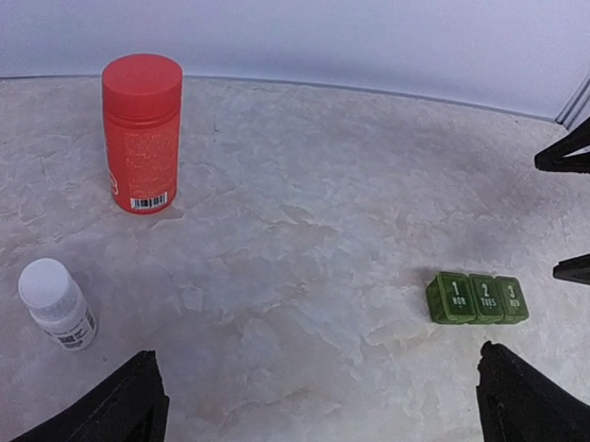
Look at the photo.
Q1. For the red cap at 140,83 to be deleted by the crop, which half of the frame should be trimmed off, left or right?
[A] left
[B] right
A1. A

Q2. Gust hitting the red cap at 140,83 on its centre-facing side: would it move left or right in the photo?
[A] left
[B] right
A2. A

